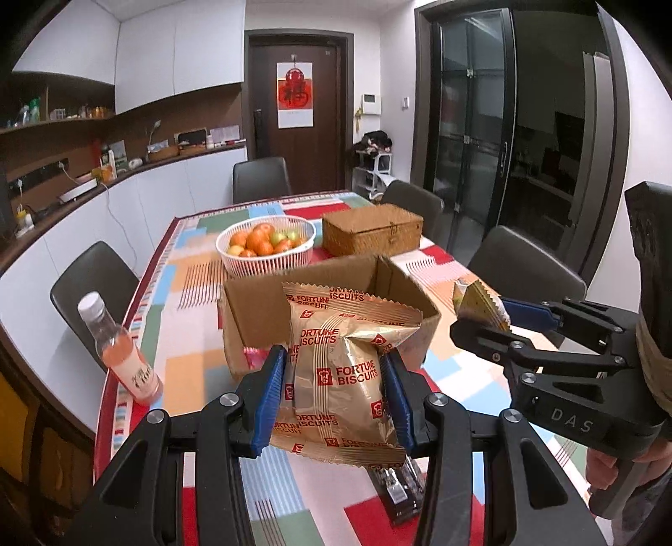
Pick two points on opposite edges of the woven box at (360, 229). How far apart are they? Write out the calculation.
Physical span ≈ 27.6 cm
Endpoints: (322, 230), (422, 229)
Span in the image = √((422 - 322)² + (230 - 229)²) = 100 px
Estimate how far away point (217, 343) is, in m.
0.425
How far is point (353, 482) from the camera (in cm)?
24.2
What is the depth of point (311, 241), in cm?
57.9
